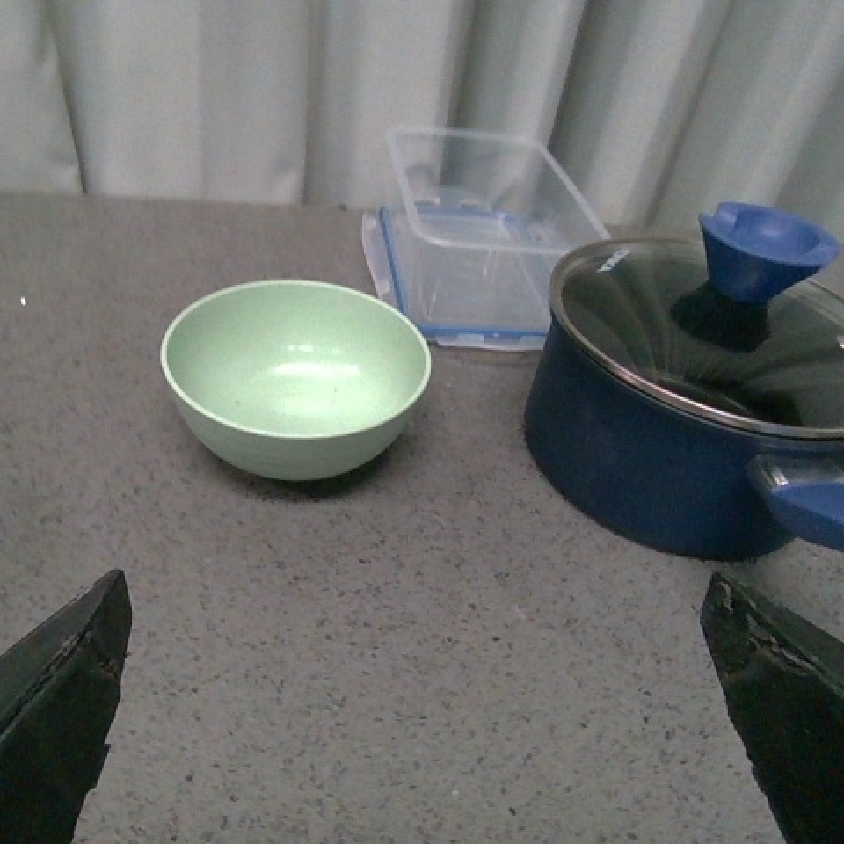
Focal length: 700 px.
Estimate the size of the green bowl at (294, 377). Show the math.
Actual size ≈ 12.9 cm
Edge pixels: (167, 379), (428, 379)
Size in the image = 428 - 167 = 261 px
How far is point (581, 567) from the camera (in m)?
0.34
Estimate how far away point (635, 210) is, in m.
0.68
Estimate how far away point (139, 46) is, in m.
0.54
